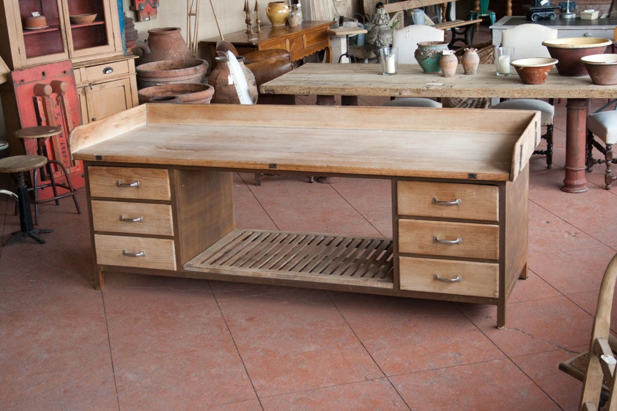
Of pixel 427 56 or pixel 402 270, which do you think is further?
pixel 427 56

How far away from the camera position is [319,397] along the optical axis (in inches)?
118

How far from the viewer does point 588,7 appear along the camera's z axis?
9.77 metres

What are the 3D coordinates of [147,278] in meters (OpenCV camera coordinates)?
(-0.90, 0.40, 4.19)

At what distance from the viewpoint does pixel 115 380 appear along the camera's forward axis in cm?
319

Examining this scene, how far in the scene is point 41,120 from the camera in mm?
5477

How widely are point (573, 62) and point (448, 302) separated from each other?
2.26 metres

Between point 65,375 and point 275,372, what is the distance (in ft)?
2.98

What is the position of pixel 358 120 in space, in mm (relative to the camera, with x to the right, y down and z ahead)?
(263, -446, 3932)

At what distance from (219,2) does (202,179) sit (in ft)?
16.7

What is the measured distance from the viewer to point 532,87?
4832 millimetres

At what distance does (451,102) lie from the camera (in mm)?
6121

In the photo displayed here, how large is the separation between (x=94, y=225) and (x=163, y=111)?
80cm

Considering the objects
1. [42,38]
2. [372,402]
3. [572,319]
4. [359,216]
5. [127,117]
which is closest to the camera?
[372,402]

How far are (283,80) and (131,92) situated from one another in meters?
1.41

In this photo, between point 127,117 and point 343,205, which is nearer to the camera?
point 127,117

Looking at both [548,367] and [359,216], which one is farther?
[359,216]

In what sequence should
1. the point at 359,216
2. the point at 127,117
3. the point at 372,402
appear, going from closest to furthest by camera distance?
the point at 372,402 → the point at 127,117 → the point at 359,216

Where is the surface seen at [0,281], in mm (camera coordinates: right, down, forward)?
(-1728, 428, 4227)

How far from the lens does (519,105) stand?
213 inches

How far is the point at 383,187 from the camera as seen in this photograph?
18.0ft

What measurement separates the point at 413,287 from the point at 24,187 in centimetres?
267

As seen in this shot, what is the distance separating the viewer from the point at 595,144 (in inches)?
215
